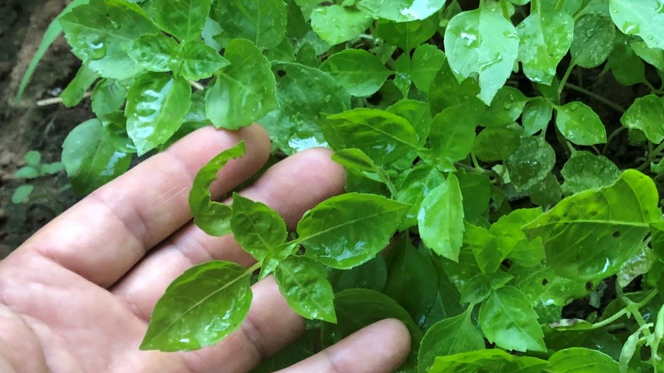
Would the broad green leaf at x=597, y=227 make it through a 1.9 inches-wide passage? Return JSON. -> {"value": true}
